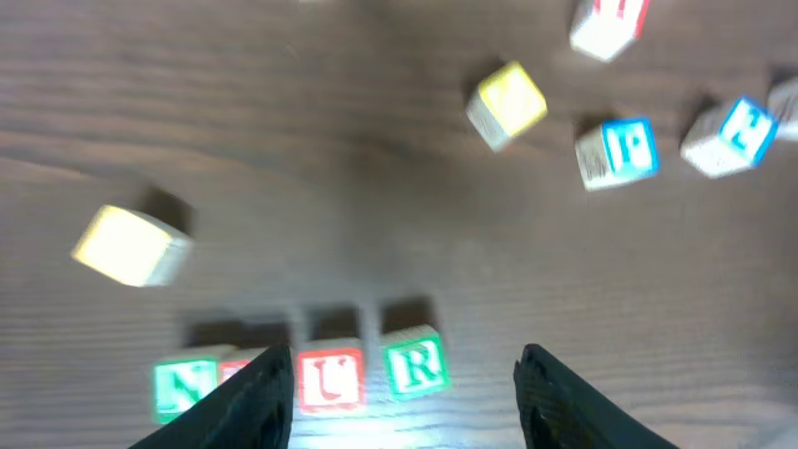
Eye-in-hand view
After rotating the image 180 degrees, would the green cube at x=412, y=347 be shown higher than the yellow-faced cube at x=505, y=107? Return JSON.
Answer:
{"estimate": "yes"}
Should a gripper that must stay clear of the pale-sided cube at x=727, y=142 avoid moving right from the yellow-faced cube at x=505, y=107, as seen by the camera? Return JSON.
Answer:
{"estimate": "yes"}
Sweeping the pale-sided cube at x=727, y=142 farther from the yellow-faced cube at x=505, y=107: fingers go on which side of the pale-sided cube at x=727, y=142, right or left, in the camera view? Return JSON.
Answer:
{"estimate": "left"}
